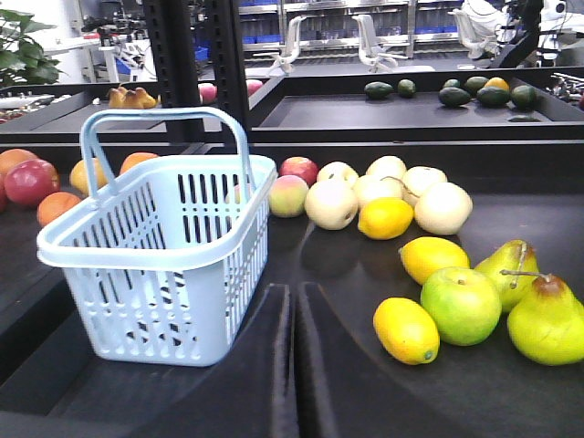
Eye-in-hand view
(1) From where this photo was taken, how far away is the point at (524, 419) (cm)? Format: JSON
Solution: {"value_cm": 40.2}
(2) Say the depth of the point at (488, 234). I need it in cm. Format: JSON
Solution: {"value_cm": 70.3}
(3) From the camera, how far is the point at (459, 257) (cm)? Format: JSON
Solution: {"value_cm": 55.4}
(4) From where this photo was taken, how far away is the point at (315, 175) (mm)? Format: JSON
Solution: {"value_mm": 869}
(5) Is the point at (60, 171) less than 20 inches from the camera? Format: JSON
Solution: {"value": false}
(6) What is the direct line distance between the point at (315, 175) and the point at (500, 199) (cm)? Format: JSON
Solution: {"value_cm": 33.6}
